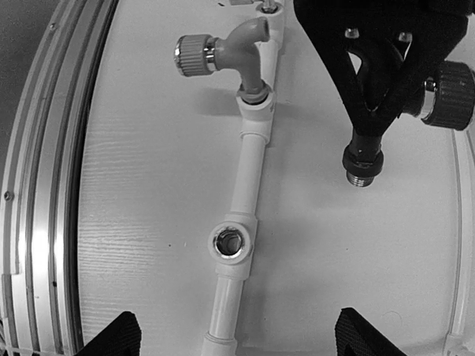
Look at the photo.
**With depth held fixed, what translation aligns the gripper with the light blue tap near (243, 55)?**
0.003 m to the right and 0.095 m up, roughly.

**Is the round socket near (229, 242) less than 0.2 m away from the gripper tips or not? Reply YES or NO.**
YES.

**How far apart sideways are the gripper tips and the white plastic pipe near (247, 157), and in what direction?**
0.009 m to the right or so.

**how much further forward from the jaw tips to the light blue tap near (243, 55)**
I'd say 0.166 m.

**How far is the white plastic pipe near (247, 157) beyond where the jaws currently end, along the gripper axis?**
Approx. 0.209 m.

